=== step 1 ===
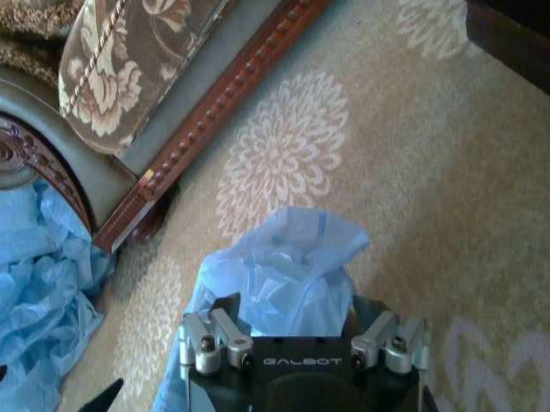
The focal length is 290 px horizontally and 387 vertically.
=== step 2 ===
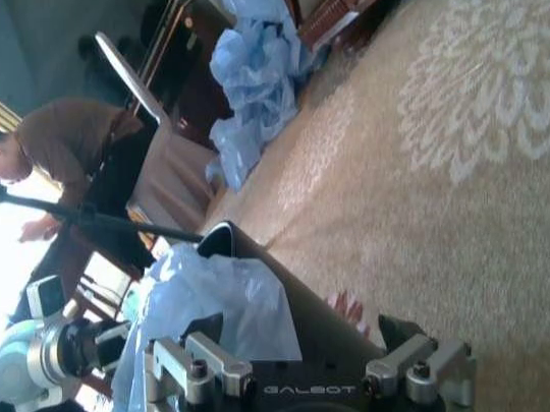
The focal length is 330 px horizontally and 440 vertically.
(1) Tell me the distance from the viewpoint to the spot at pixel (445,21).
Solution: Approximately 26.6 in.
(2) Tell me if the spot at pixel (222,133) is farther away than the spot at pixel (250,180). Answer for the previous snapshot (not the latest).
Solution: Yes.
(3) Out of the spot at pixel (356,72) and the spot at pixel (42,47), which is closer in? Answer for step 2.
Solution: The spot at pixel (356,72).
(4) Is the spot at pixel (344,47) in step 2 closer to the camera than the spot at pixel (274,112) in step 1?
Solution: No.
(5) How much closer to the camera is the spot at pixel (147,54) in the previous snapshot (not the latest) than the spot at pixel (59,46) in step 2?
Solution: 58.5 in.
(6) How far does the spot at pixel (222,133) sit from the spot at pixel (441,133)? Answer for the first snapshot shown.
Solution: Approximately 28.4 in.
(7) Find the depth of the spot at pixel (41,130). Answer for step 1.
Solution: Approximately 30.6 in.
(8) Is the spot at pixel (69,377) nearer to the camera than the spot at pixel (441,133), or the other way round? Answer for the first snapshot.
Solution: The spot at pixel (441,133).
